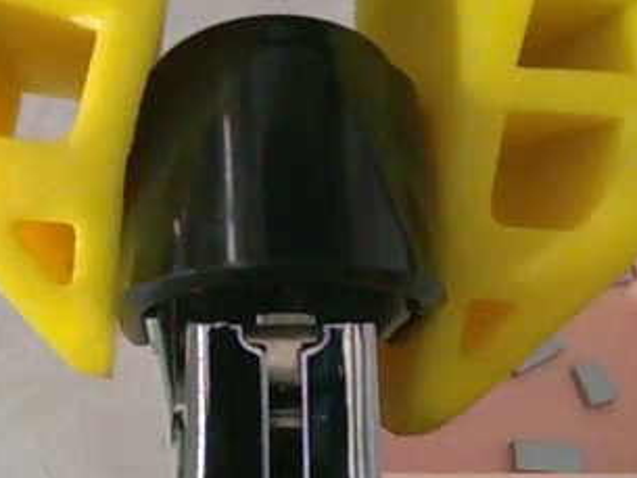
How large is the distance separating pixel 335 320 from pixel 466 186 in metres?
0.02

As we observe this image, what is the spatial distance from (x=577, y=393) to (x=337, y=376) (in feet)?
1.03

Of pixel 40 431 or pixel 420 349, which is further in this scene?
pixel 40 431

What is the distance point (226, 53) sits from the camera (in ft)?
0.22

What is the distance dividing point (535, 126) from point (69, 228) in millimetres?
41

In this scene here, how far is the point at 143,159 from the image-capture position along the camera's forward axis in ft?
0.22

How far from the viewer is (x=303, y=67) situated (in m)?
0.07

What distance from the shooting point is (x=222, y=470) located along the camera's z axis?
0.206ft

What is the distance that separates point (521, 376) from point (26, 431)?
0.676 feet

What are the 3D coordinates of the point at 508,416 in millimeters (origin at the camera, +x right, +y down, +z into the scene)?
(78, 74, 346)

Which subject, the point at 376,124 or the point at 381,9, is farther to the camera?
the point at 381,9

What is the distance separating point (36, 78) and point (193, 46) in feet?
0.06

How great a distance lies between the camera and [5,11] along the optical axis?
0.06 meters

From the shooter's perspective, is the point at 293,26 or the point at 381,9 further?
the point at 381,9

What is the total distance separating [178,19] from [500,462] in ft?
0.91

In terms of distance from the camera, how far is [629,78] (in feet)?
0.23

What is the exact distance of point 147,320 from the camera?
6.9 centimetres

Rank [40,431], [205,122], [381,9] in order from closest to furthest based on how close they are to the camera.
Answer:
[205,122], [381,9], [40,431]

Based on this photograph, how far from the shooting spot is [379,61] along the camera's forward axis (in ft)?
0.23

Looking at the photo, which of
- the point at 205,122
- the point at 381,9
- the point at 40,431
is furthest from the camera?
the point at 40,431

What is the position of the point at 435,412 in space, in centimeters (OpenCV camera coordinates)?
(1.1, 1.6, 7.8)

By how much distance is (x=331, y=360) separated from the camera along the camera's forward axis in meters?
0.07

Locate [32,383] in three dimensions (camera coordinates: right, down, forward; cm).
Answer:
(-11.5, 5.8, 32.1)
